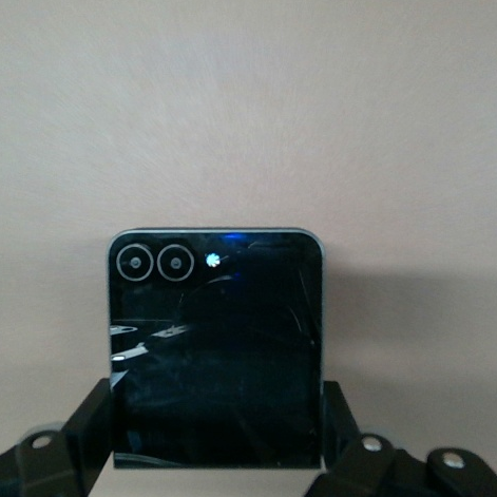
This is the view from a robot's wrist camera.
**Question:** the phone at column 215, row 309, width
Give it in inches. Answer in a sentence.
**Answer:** The span of the phone at column 215, row 309 from edge to edge is 2.8in.

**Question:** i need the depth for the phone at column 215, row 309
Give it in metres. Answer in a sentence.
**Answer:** The distance from the camera to the phone at column 215, row 309 is 0.137m.

